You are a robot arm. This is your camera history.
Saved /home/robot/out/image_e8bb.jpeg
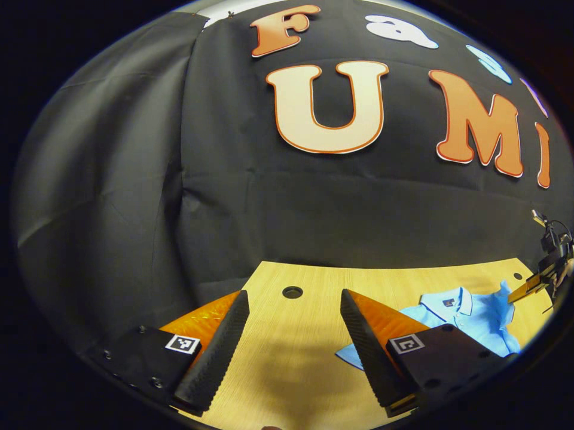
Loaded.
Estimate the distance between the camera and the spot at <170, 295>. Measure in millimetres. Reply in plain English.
Seen from the camera, the spot at <170, 295> lies at a depth of 435 millimetres.
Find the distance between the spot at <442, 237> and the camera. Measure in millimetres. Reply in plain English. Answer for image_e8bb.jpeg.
Seen from the camera, the spot at <442, 237> lies at a depth of 439 millimetres.
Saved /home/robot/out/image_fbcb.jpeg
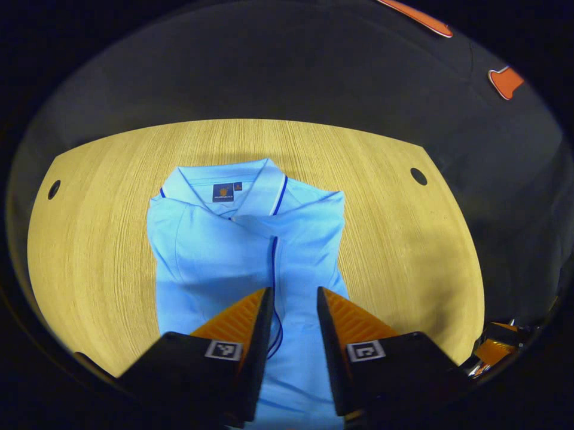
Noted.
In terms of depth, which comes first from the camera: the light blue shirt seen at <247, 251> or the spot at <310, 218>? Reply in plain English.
Of the two, the light blue shirt seen at <247, 251> and the spot at <310, 218>, the one nearest the camera is the light blue shirt seen at <247, 251>.
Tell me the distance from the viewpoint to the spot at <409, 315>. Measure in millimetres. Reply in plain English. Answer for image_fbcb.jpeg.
In camera coordinates, the spot at <409, 315> has a depth of 209 millimetres.
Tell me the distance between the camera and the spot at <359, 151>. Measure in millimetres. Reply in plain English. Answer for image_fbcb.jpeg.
The spot at <359, 151> lies at roughly 362 millimetres from the camera.
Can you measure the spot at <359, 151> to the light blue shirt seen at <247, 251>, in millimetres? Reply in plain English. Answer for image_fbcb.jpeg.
A straight line from the spot at <359, 151> to the light blue shirt seen at <247, 251> would be 317 millimetres long.
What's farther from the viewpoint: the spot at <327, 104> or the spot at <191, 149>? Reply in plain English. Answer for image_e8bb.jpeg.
Ranking the spot at <327, 104> and the spot at <191, 149> by depth, the farther comes out as the spot at <191, 149>.
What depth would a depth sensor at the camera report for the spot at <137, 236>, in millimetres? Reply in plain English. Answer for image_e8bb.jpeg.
The camera depth at the spot at <137, 236> is 375 millimetres.
